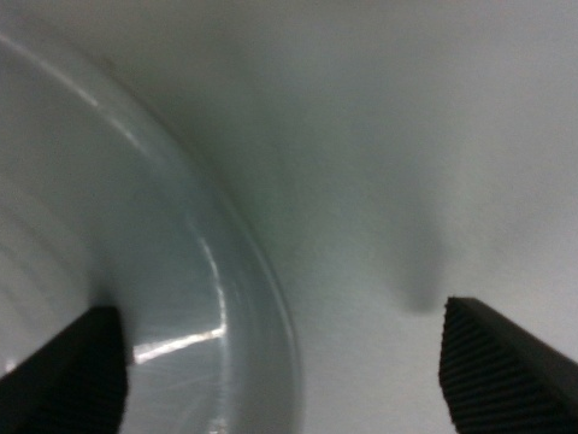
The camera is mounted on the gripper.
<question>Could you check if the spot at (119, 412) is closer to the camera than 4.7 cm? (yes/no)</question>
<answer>no</answer>
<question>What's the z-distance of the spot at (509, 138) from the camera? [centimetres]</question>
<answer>12.3</answer>
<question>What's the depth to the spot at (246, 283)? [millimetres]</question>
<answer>131</answer>
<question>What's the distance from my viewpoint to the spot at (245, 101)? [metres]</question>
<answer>0.112</answer>
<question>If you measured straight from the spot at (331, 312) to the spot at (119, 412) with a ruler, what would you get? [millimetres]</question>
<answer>57</answer>
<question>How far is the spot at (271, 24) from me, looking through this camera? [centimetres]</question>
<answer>10.5</answer>
